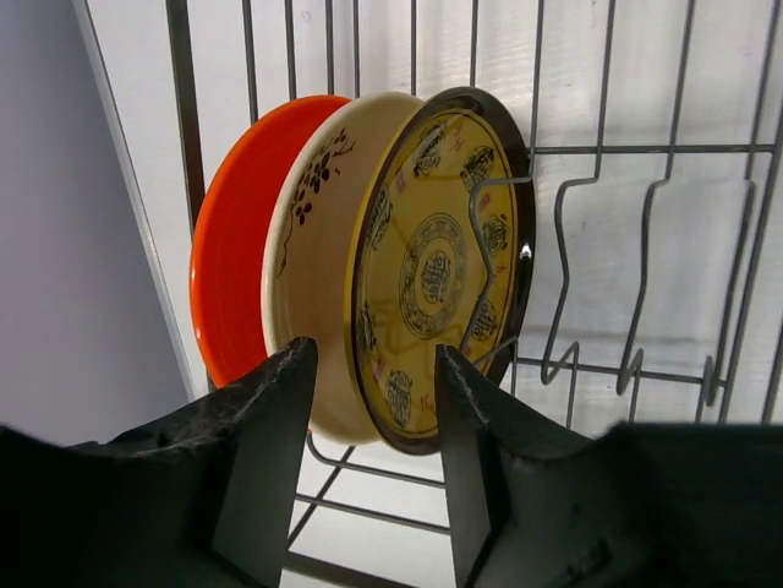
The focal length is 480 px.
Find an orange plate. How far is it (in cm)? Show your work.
Pixel: (229, 238)
Endpoints: (207, 364), (292, 101)
Size in pixels = √((292 − 207)² + (364 − 101)²) = 276 px
Actual size ≈ 10.5 cm
Distance from the camera = focal length × actual size ÷ size in pixels = 480 × 10.5 ÷ 276 = 18.3 cm
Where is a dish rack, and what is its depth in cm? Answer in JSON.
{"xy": [713, 388], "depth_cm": 25.0}
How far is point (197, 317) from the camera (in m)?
0.171
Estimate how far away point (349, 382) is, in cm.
17.1
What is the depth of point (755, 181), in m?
0.223
